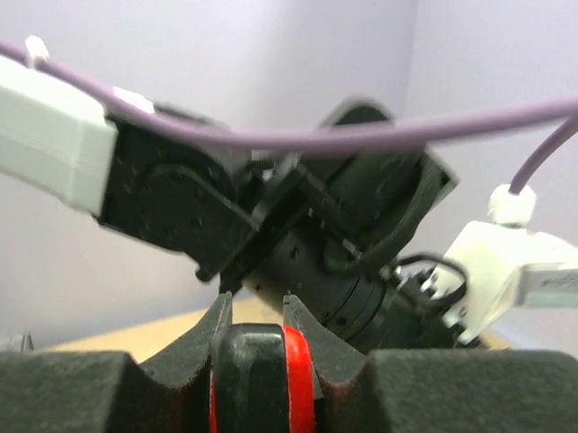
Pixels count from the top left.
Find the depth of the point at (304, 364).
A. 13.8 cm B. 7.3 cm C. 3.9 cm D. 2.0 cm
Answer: B.
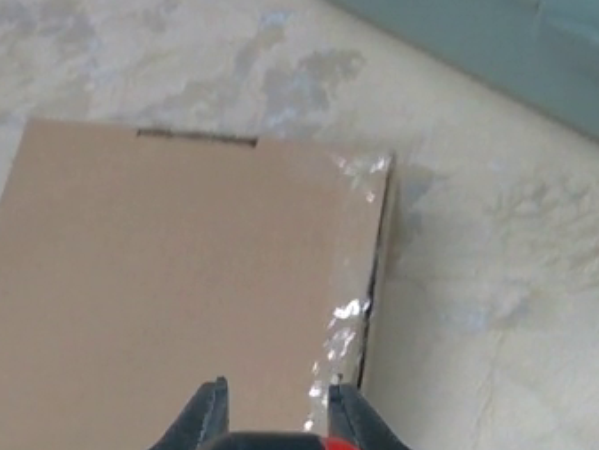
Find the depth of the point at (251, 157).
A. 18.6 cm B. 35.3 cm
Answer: B.
